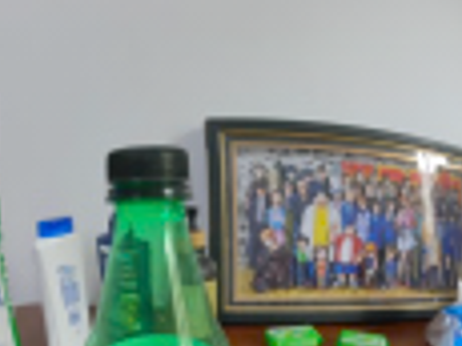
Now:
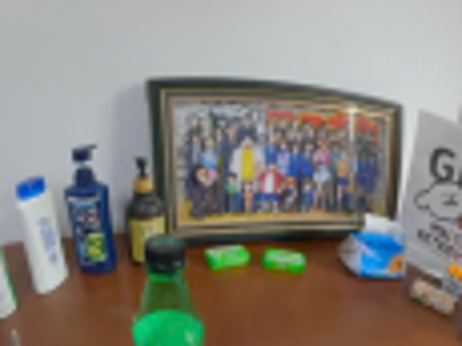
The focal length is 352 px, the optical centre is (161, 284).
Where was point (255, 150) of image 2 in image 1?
[329, 210]
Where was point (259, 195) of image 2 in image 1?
[334, 264]
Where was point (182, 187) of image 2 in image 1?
[243, 252]
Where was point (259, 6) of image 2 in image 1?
[324, 44]
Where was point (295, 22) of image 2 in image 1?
[363, 62]
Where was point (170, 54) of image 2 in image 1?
[231, 96]
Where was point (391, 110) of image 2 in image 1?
out of view
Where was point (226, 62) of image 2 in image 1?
[294, 106]
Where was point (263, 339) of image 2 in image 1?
out of view
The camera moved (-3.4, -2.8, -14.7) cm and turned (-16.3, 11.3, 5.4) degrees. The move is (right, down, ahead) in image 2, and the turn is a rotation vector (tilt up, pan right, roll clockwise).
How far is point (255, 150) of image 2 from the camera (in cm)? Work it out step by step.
Same point in image 1: (329, 210)
Lens distortion: too large to triangulate
Depth by eye ≈ 67.9 cm
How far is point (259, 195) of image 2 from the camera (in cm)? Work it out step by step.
Same point in image 1: (334, 264)
Lens distortion: too large to triangulate
Depth by eye ≈ 72.0 cm
